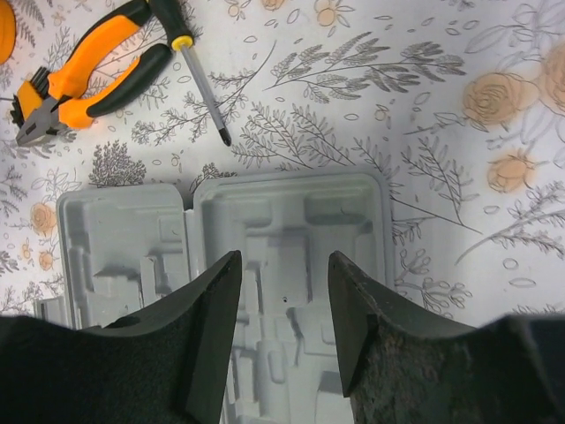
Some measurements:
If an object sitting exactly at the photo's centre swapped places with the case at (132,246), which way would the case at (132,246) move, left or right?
Right.
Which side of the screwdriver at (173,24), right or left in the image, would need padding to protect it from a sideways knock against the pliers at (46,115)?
Left.
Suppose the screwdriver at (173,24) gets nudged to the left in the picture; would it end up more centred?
No.
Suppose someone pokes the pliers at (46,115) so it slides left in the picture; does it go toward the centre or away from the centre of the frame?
Away from the centre.
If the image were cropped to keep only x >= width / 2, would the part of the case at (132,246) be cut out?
Yes.
